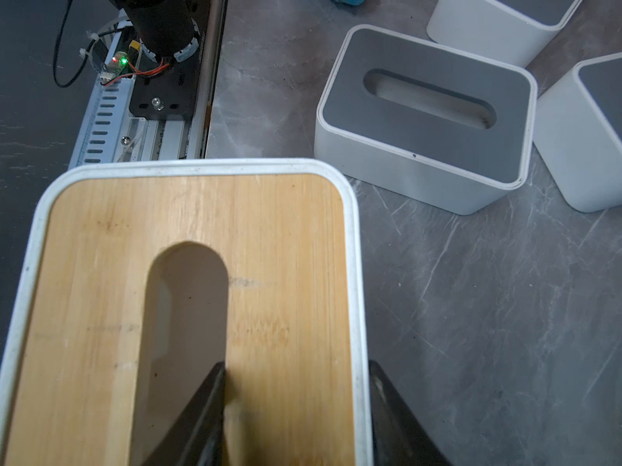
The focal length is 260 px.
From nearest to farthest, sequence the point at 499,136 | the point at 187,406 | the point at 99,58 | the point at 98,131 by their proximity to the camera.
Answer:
the point at 187,406 → the point at 499,136 → the point at 98,131 → the point at 99,58

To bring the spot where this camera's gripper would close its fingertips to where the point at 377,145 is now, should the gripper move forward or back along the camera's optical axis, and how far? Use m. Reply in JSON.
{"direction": "forward", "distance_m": 0.131}

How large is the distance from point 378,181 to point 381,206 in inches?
0.93

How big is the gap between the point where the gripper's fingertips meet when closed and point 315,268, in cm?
3.7

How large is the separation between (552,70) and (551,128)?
0.369ft

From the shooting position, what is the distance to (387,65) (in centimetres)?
24.8

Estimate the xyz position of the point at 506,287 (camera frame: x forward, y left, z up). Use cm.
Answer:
(25.9, -18.4, -4.8)

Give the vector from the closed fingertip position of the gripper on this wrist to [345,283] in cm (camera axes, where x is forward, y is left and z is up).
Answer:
(0.1, -1.7, 3.2)

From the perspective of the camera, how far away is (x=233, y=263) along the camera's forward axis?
98 mm

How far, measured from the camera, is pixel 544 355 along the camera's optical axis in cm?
24.5

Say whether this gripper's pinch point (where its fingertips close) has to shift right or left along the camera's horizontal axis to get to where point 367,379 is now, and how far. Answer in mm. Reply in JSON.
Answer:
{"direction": "right", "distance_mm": 23}

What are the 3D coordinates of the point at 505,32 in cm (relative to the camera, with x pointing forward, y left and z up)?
(28.7, -20.7, 20.0)

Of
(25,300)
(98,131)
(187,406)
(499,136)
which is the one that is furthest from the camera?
(98,131)

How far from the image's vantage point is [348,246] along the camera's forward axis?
10.0 cm

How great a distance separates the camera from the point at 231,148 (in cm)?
28.4

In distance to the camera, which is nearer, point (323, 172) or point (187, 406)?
point (187, 406)

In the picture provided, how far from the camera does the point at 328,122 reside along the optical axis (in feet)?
0.750

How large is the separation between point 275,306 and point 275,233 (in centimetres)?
2.5

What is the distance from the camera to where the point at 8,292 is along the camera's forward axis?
0.230m

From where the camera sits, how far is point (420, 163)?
22.8 centimetres

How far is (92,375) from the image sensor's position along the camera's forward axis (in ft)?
0.291

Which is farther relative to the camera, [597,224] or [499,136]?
[597,224]

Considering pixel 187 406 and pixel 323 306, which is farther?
pixel 323 306

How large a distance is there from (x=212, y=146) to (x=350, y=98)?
154 millimetres

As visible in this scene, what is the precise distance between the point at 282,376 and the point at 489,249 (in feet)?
0.851

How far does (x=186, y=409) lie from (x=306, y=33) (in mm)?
389

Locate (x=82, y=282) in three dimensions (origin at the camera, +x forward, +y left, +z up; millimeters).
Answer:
(95, 87, -18)
